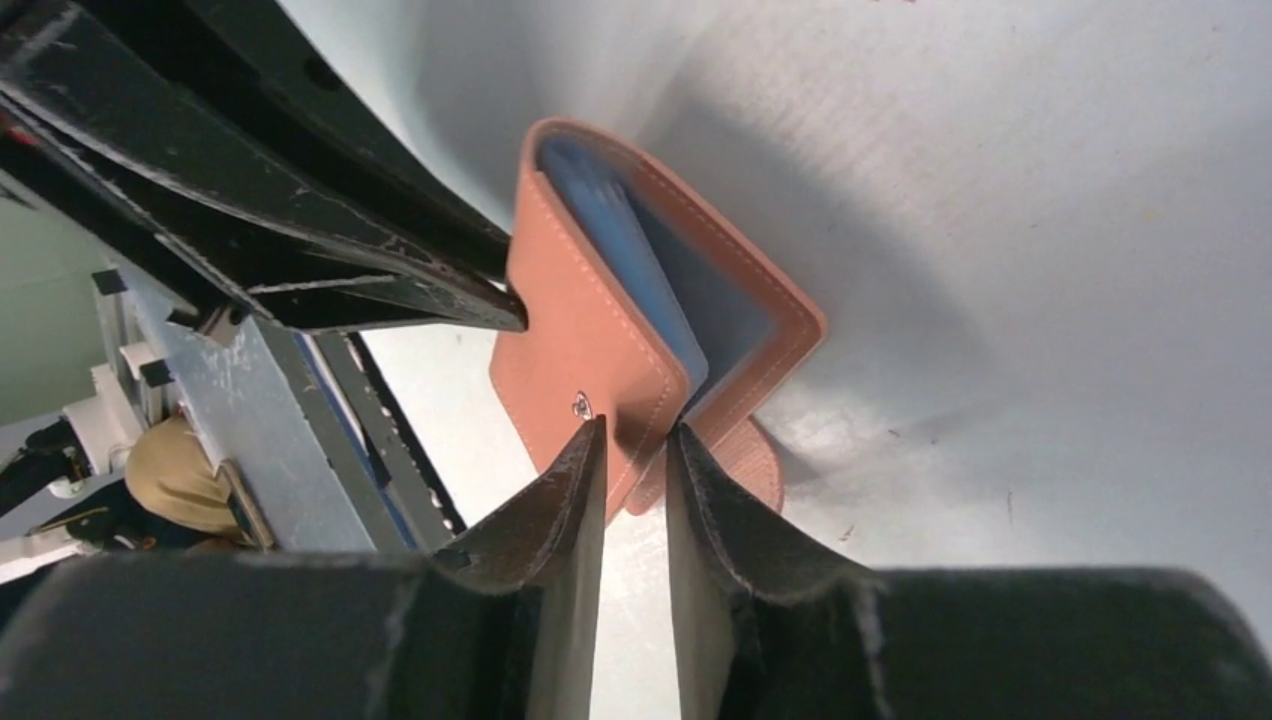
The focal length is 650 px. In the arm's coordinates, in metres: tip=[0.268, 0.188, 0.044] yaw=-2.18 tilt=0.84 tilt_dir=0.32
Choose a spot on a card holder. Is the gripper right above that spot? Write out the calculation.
Card holder: at (602, 360)
Going straight down, the gripper lands at: (634, 433)
Gap right in the image: about -0.008 m
Gap up in the image: about 0.016 m
Image right, in the arm's axes = (cos(yaw), sin(yaw)) = (cos(-2.18), sin(-2.18)) = (-0.572, -0.820)
Image up, in the arm's axes = (-sin(yaw), cos(yaw)) = (0.820, -0.572)
Move = gap right * image right + gap up * image up = -0.008 * (-0.572, -0.820) + 0.016 * (0.820, -0.572) = (0.018, -0.003) m
New position = tip + move = (0.268, 0.188) + (0.018, -0.003) = (0.286, 0.185) m
Distance to move = sqrt(0.018^2 + (-0.003)^2) = 0.018 m
Lined up (within 0.02 m)? 0.018 < 0.02, so yes
